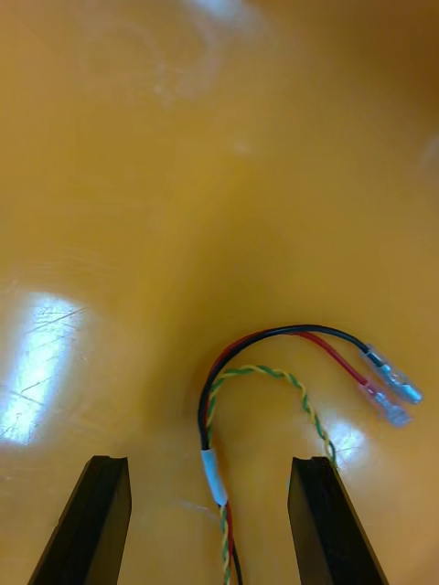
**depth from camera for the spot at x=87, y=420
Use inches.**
about 4.7 inches

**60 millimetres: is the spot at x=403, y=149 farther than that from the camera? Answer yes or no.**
yes

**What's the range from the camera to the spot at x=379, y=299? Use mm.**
about 106 millimetres

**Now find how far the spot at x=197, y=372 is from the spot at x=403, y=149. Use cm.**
about 8.6 centimetres

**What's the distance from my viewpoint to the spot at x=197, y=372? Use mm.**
about 114 millimetres

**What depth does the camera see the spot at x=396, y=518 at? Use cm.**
about 13.3 centimetres

